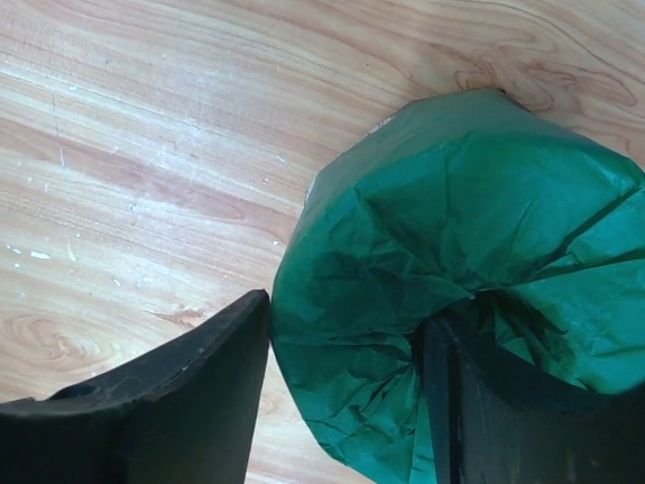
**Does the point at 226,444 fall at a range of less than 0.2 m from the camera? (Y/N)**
Y.

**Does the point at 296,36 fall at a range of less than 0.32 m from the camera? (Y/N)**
Y.

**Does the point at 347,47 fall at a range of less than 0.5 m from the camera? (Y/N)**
Y.

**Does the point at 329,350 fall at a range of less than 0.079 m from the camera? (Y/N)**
N.

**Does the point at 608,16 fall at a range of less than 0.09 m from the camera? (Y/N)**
N.

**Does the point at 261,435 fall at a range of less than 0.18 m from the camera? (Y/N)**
N.

